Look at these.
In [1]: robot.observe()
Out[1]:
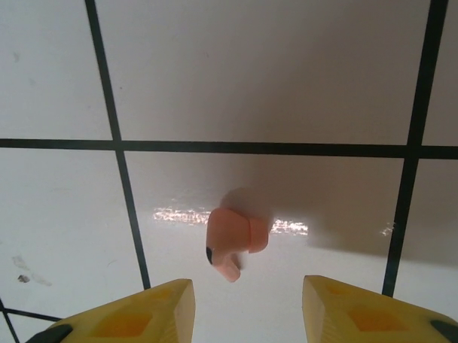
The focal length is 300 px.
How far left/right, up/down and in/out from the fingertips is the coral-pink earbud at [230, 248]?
Left: 0.6 centimeters, up: 0.7 centimeters and forward: 1.3 centimeters
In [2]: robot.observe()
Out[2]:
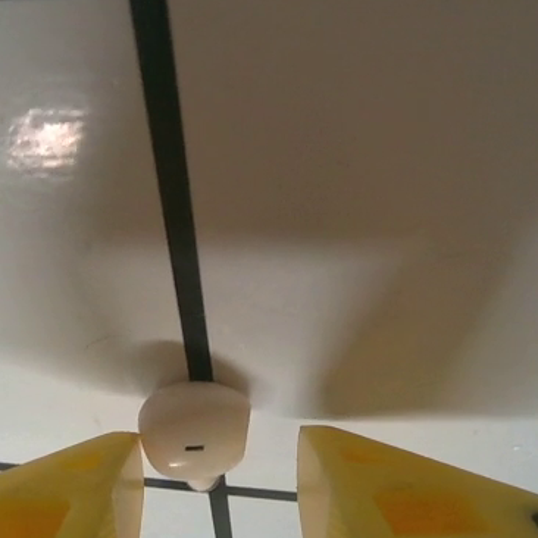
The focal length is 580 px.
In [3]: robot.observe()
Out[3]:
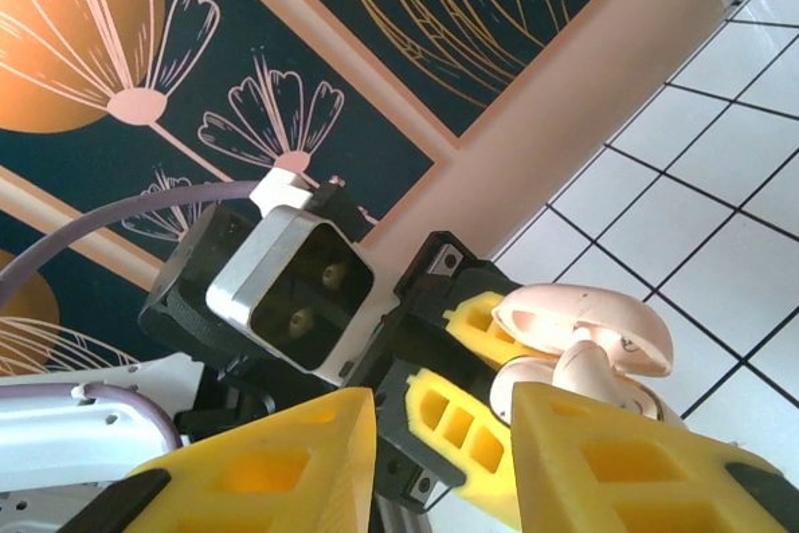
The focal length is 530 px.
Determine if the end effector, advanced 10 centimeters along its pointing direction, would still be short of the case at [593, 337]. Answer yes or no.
No
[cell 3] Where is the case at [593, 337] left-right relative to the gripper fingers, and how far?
Right: 4.2 centimeters
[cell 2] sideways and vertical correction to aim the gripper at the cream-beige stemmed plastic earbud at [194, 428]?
Left: 0.4 centimeters and up: 0.6 centimeters
